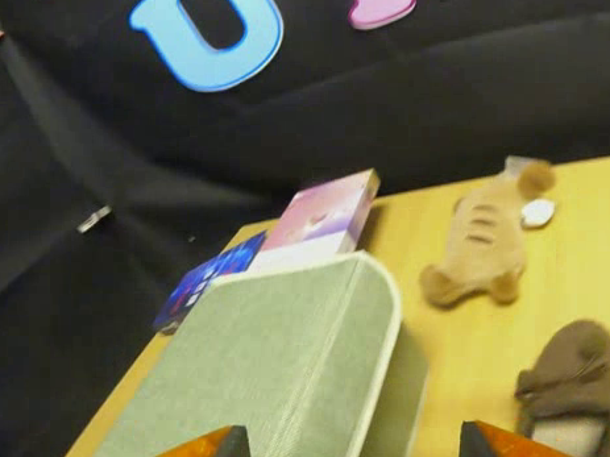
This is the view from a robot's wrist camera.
Question: Compare the depth of the storage box @ (278, 387) and pixel (449, 162); which is closer to the camera?
Answer: The storage box @ (278, 387).

Question: Compare the depth of pixel (312, 185) and pixel (270, 352); which is closer to the camera?
Answer: Pixel (270, 352).

Question: Compare the depth of pixel (261, 403) and pixel (19, 138); which is closer to the camera?
Answer: Pixel (261, 403).

